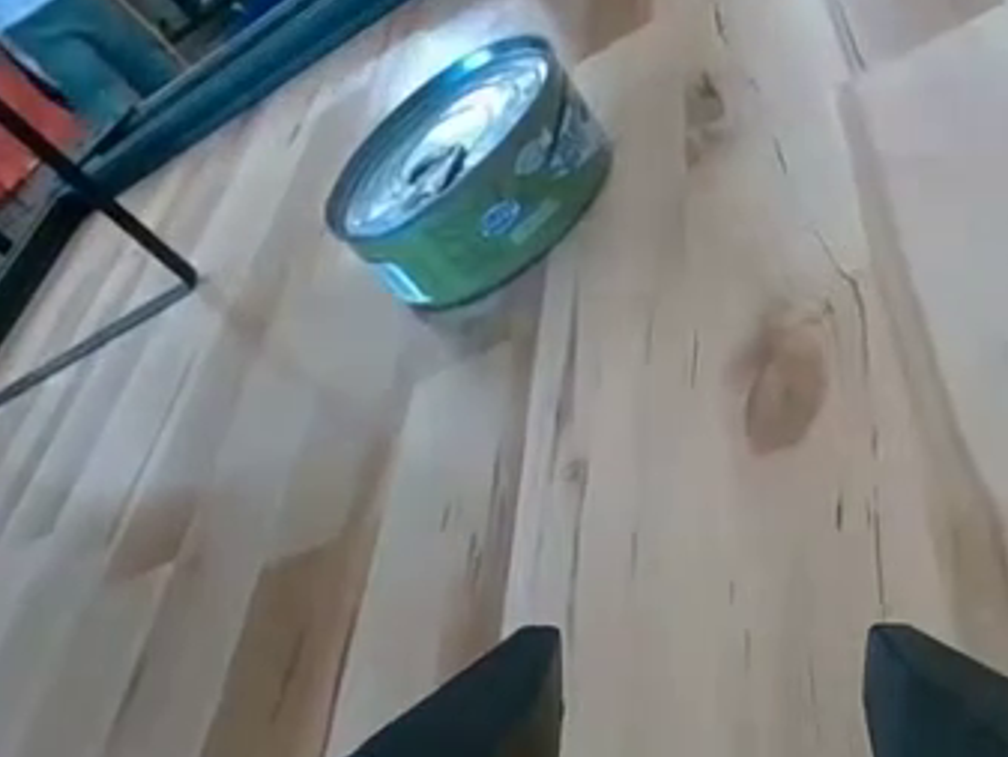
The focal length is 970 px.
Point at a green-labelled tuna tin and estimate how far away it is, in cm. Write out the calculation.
Position in the image: (468, 187)
Endpoints: (371, 267), (573, 90)
Apparent size = sqrt((573 - 371)^2 + (267 - 90)^2) = 269 px
Physical size ≈ 7.7 cm
Depth = focal length * physical size / apparent size = 970 * 7.7 / 269 = 27.8 cm
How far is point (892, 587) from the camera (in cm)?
15.5
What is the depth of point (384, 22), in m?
0.523
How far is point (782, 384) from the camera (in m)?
0.196
